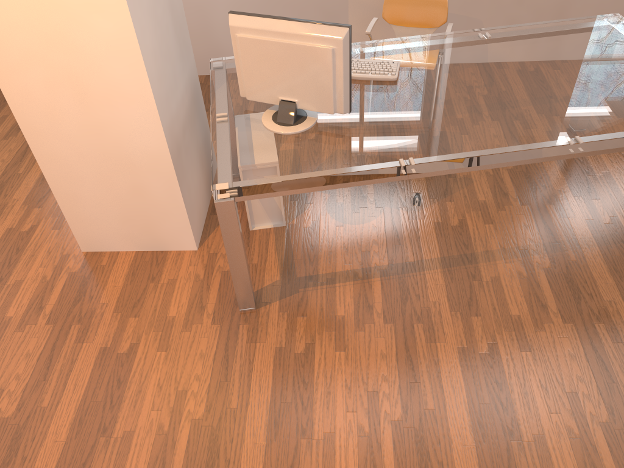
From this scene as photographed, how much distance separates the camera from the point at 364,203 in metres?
3.07

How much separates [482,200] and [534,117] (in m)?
0.82

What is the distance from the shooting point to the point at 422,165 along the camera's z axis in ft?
6.89

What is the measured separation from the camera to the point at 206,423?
2.17m

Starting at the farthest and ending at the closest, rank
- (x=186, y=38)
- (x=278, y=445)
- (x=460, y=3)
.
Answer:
(x=460, y=3), (x=186, y=38), (x=278, y=445)

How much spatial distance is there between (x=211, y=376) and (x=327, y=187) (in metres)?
0.95

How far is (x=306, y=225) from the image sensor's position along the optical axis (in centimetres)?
297

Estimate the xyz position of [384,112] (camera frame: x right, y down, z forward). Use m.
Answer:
(0.32, -0.53, 2.37)

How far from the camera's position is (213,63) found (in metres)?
2.77

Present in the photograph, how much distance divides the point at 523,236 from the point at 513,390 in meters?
0.93

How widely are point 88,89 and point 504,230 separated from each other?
83.6 inches

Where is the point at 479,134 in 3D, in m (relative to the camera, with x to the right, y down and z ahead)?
(0.69, -0.40, 2.21)

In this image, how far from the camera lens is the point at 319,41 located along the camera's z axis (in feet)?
6.82

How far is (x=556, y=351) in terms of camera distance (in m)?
2.32

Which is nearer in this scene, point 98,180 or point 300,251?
point 98,180

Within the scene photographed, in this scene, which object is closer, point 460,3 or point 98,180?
point 98,180

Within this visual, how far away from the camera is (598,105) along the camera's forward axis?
2.32 meters

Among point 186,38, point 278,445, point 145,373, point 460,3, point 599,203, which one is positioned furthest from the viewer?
point 460,3

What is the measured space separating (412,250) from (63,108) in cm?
176

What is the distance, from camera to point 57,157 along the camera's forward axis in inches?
97.2

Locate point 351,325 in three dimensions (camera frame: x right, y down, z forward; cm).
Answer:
(18, 42, 247)

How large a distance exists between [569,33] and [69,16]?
7.85 feet

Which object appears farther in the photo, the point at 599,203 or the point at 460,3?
the point at 460,3
